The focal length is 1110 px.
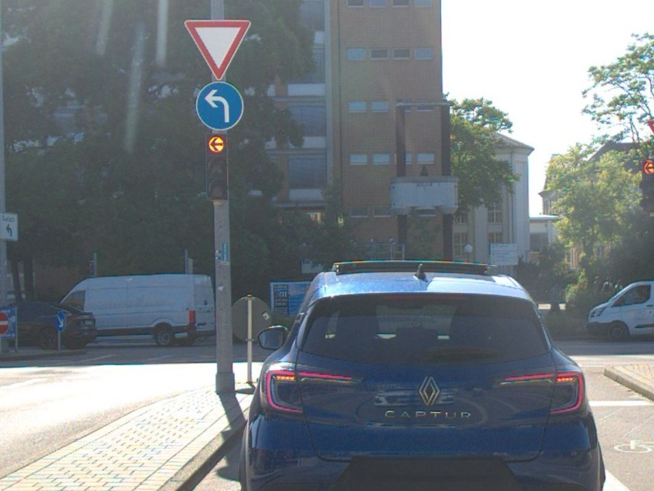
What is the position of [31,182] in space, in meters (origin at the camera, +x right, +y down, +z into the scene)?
(-12.92, -2.62, 49.78)

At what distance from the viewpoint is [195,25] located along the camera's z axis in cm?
1437

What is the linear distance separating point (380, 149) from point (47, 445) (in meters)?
70.3

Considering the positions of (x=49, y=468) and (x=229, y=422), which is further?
(x=229, y=422)

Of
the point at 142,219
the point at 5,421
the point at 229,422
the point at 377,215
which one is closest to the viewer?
the point at 229,422

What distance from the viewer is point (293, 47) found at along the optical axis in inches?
2231

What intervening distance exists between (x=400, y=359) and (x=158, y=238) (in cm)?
4728

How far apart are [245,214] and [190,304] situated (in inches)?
542

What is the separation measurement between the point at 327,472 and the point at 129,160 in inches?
1883

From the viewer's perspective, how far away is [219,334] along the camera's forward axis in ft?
136

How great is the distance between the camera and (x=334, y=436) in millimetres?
4955

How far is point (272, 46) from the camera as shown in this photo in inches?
2198

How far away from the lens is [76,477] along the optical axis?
8015mm

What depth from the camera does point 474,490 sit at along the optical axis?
4911mm

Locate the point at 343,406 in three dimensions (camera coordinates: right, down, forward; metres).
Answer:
(0.07, 0.69, 4.99)

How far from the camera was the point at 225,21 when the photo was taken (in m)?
14.4

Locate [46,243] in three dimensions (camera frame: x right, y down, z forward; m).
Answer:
(-12.87, -0.06, 52.08)

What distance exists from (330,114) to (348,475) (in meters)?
76.0

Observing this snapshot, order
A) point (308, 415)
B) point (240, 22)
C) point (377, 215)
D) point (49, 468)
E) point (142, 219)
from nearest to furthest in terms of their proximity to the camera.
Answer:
1. point (308, 415)
2. point (49, 468)
3. point (240, 22)
4. point (142, 219)
5. point (377, 215)

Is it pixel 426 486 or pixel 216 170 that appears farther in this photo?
pixel 216 170

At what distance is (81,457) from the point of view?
29.5 ft

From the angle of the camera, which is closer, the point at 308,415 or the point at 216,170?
the point at 308,415

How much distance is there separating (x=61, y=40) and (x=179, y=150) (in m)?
6.96
